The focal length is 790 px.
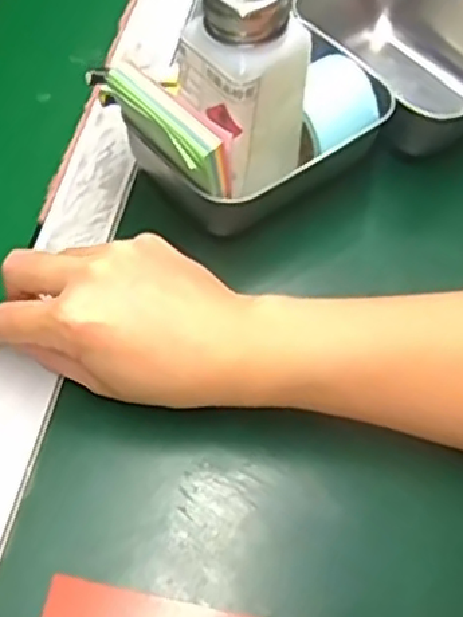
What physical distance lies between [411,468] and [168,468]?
117mm

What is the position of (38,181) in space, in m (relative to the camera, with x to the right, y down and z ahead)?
(-0.117, -0.076, 0.477)

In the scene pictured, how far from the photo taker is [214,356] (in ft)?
1.18

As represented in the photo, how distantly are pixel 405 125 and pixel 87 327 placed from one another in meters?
0.25

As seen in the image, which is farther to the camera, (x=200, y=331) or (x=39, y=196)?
(x=39, y=196)

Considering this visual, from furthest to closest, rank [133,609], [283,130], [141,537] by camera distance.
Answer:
1. [283,130]
2. [141,537]
3. [133,609]

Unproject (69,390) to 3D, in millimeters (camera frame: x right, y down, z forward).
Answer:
(-82, 42, 392)

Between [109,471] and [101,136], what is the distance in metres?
0.23

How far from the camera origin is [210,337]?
1.188 ft

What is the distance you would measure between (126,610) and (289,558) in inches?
3.20

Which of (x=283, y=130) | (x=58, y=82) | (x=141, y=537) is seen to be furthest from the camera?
(x=58, y=82)

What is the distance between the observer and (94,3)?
58.7 cm

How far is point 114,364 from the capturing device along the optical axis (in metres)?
0.35

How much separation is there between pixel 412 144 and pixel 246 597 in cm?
28.8

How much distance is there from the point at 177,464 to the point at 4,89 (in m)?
0.30

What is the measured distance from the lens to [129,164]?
48.8 cm

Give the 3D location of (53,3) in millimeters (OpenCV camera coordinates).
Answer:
(-133, -223, 597)

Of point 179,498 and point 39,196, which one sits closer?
point 179,498

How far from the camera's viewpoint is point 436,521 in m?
0.38

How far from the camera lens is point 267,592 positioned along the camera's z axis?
350mm

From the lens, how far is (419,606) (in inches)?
14.09

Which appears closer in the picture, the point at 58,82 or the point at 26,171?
the point at 26,171

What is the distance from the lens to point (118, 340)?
351mm
